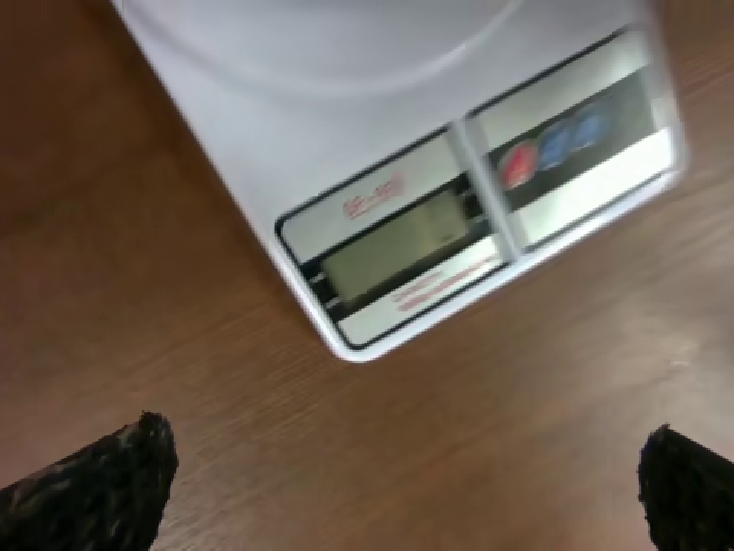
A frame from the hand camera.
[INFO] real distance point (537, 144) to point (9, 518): 16.5 cm
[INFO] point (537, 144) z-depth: 16.9 cm
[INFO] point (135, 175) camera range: 18.1 cm
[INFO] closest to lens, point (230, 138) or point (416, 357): Point (230, 138)
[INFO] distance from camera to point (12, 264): 18.3 cm
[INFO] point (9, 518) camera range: 6.3 cm
